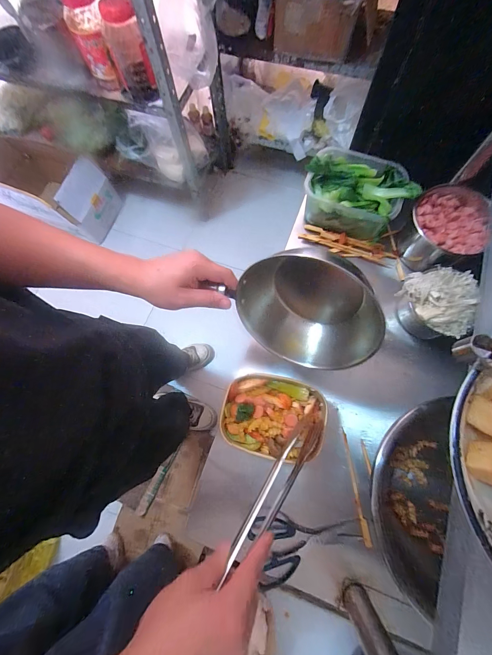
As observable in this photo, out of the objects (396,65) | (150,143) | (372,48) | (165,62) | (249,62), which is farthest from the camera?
(249,62)

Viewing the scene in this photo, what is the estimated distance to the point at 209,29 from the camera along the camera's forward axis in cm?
94.8

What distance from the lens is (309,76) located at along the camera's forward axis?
142.8 centimetres

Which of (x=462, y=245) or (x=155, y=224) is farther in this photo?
(x=155, y=224)

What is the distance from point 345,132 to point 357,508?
1.522 metres

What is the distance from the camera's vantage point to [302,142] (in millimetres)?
1352

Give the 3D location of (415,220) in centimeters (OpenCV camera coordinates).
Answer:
(32.9, -21.0, 52.3)

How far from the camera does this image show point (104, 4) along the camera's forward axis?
748 millimetres

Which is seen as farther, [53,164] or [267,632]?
[53,164]

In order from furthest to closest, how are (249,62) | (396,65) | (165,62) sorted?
(249,62)
(165,62)
(396,65)

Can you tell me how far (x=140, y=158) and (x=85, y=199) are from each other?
0.362 m

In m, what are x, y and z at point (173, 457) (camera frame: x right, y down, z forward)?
(-0.305, 0.544, 1.237)

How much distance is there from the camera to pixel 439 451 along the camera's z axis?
1.571 feet

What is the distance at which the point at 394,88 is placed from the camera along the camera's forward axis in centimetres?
50.3

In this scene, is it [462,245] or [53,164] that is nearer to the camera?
[462,245]

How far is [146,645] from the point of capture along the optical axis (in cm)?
23.9

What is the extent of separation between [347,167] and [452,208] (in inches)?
8.79

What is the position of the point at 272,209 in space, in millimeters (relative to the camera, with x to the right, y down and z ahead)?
(169, -763, 1741)

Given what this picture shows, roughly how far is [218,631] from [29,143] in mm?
1921

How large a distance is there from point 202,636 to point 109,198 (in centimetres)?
167.0

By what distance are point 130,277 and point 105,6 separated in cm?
97.2

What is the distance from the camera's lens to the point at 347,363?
0.378m

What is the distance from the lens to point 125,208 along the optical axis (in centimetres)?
162.6
